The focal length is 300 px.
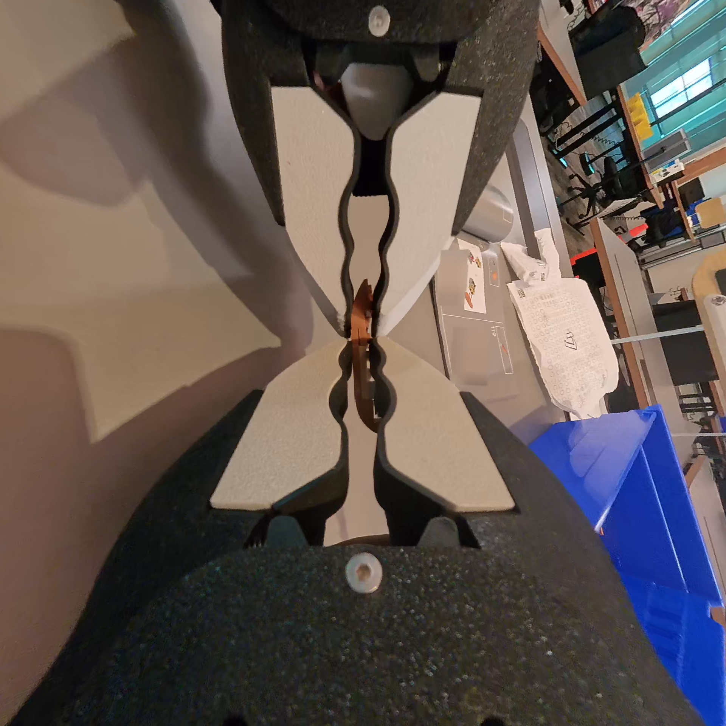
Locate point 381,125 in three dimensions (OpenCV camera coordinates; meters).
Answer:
(0.007, -0.094, 0.121)

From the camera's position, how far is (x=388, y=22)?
0.084 meters

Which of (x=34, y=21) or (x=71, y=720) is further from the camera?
(x=34, y=21)

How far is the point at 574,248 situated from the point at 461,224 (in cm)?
464.2

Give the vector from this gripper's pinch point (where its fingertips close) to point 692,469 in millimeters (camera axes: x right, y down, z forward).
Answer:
(1549, 508, 1288)

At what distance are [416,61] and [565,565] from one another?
133 mm

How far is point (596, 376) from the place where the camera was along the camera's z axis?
430 mm

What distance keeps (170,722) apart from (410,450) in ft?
0.186

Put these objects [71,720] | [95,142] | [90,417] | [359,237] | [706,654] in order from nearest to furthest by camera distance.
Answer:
1. [71,720]
2. [90,417]
3. [95,142]
4. [359,237]
5. [706,654]

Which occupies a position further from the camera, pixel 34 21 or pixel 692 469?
pixel 692 469

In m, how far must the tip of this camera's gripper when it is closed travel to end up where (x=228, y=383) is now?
0.075

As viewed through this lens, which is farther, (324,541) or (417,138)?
(324,541)

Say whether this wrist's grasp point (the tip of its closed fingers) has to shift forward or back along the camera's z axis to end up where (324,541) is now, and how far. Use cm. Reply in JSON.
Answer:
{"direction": "forward", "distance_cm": 3.1}

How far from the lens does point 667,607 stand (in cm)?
31.5

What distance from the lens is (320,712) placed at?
37mm

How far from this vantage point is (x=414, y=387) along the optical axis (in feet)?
0.320

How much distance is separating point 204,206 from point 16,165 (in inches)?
2.80

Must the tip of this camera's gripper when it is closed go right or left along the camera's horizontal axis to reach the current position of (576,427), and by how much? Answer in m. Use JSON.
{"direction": "right", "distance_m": 0.241}

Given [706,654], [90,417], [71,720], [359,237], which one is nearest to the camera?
[71,720]

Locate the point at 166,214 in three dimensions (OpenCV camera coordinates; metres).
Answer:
(-0.103, -0.077, 0.159)

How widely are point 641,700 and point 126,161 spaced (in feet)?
0.785

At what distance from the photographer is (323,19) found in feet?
0.275

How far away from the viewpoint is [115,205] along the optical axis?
0.146 meters

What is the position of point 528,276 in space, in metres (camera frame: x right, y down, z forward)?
(0.211, -0.110, 0.389)

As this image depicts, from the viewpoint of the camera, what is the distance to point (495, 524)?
6.1cm

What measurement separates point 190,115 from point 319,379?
19.0cm

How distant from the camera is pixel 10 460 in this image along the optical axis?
0.360 ft
